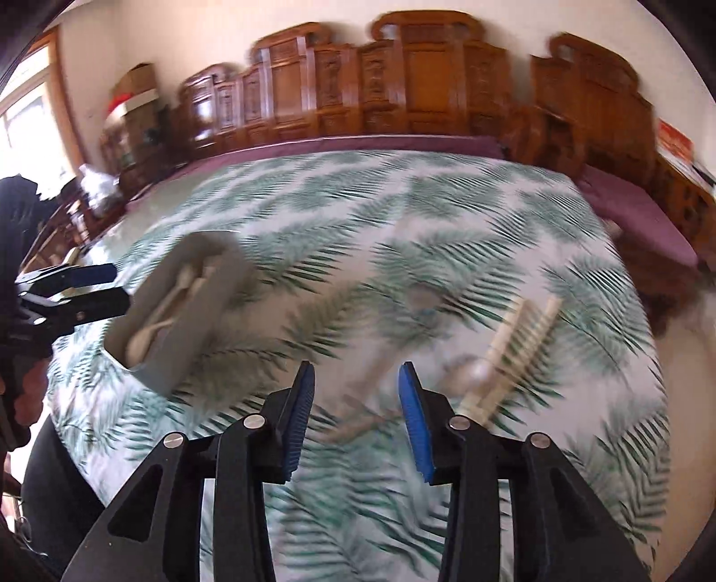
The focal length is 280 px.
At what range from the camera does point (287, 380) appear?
9.01 inches

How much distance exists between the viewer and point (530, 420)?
0.17 meters

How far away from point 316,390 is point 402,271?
157 mm

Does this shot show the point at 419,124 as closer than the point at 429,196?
No

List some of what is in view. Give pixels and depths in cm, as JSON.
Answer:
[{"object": "metal spoon", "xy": [466, 372], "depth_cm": 21.1}, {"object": "blurred pale utensil", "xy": [356, 427], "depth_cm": 19.4}]

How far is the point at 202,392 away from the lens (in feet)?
0.74

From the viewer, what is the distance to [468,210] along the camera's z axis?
36.9 centimetres

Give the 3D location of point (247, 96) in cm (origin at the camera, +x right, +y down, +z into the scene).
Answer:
(-61.8, -116.8, 115.3)

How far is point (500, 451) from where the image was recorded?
2.57 inches

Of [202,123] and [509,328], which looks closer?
[509,328]

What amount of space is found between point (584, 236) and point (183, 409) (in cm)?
56.3

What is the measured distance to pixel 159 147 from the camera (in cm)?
128.7

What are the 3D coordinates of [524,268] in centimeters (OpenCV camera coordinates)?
(19.6, -3.9, 27.8)

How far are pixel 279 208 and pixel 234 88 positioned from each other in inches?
55.89

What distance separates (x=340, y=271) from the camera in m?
0.31

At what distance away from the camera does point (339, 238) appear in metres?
0.36

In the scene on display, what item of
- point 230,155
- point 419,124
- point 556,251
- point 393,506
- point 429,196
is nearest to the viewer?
point 393,506

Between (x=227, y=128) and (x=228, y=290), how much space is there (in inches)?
62.98
